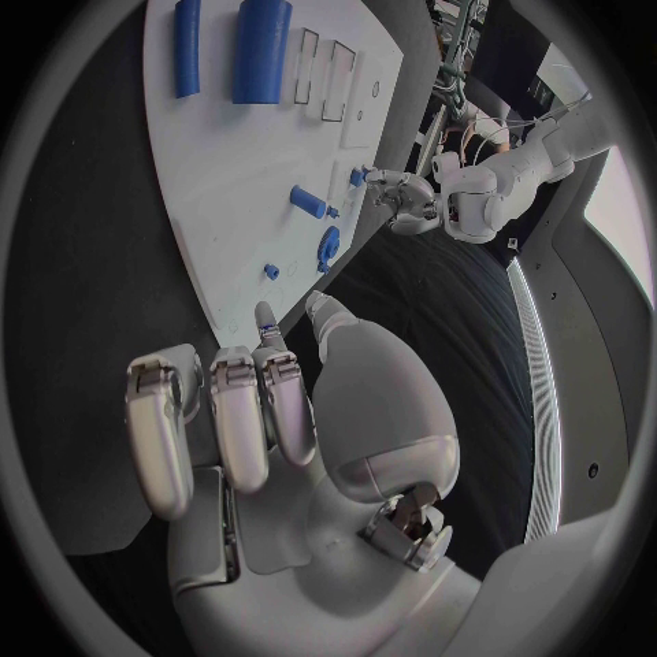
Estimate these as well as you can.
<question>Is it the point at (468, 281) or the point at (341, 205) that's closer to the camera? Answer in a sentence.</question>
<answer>Of the point at (468, 281) and the point at (341, 205), the lower depth value goes to the point at (341, 205).</answer>
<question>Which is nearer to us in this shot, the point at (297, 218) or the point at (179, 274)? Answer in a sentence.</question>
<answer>From the camera's viewpoint, the closer of the point at (297, 218) and the point at (179, 274) is the point at (179, 274).</answer>
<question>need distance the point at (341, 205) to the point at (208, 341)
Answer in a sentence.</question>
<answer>In the real scene, the point at (341, 205) and the point at (208, 341) are separated by 27.9 cm, point to point.</answer>
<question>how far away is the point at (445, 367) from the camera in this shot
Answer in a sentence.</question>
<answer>Measured from the camera, the point at (445, 367) is 84.3 cm away.</answer>
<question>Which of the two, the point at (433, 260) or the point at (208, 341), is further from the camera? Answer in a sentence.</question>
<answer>As for the point at (433, 260) and the point at (208, 341), the farther away is the point at (433, 260).</answer>
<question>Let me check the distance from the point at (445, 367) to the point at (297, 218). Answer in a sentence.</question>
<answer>The point at (445, 367) and the point at (297, 218) are 97.1 cm apart.</answer>
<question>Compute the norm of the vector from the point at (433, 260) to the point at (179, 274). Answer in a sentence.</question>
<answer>The estimated distance from the point at (179, 274) to the point at (433, 260) is 163.6 cm.</answer>
